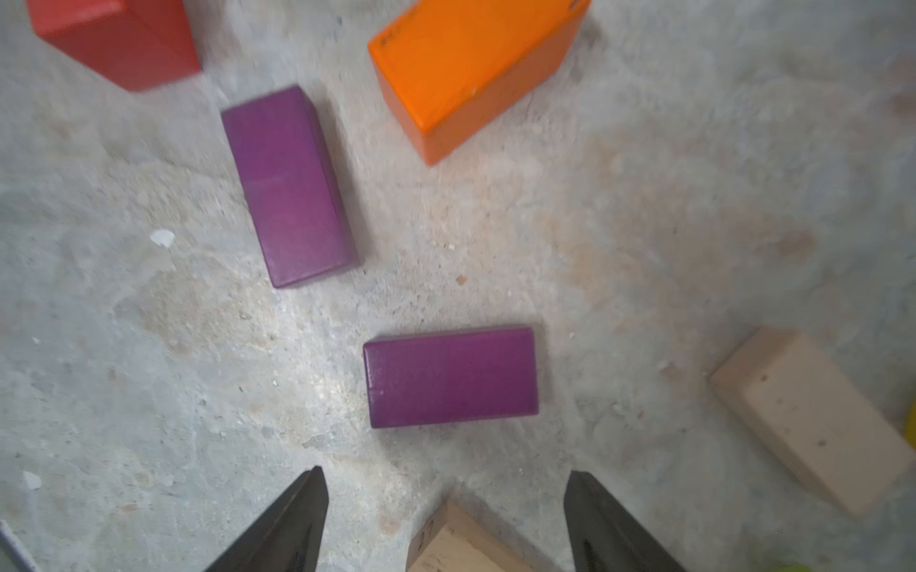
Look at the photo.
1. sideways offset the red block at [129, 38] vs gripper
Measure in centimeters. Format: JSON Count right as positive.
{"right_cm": -10}
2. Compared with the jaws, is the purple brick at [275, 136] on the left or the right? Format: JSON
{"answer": "left"}
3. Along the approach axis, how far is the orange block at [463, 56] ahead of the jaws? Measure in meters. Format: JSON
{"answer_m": 0.05}
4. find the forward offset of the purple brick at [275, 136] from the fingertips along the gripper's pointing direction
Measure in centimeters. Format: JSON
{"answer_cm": 6}
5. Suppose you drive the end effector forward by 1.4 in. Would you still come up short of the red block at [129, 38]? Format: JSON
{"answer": true}
